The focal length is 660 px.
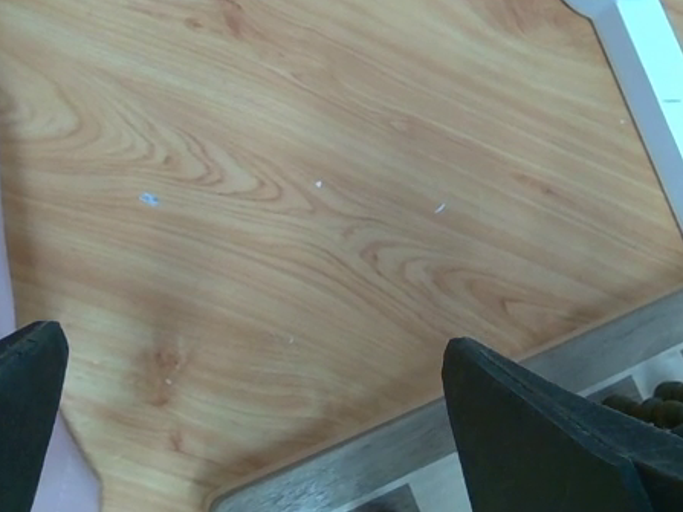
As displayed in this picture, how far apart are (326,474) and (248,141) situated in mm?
159

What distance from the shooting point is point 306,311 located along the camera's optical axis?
312 millimetres

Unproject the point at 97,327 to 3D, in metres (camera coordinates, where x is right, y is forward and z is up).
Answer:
(-0.109, 0.281, -0.032)

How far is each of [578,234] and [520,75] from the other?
9.2cm

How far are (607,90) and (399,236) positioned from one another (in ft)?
0.512

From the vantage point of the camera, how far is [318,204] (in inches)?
12.82

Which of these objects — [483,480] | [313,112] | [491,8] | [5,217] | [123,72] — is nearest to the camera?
[483,480]

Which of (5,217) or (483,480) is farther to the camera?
(5,217)

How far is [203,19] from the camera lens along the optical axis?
12.90 inches

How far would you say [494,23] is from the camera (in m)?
0.379

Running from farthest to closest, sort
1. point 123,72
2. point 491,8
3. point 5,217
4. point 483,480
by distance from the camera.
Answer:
point 491,8 → point 123,72 → point 5,217 → point 483,480

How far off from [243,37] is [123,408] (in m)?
0.191

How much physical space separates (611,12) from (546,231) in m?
0.130

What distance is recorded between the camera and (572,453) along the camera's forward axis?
0.092 meters

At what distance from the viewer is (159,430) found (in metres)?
0.281

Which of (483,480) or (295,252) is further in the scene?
(295,252)

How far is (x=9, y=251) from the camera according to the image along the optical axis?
0.277 m

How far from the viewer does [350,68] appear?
34.7 centimetres

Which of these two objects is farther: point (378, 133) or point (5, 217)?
point (378, 133)

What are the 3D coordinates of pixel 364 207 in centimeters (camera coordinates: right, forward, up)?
(1.0, 33.3, 2.4)

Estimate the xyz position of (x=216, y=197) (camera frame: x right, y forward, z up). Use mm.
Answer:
(-60, 310, 28)

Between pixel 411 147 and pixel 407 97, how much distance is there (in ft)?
0.091

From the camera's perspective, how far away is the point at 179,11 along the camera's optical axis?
32.4 centimetres
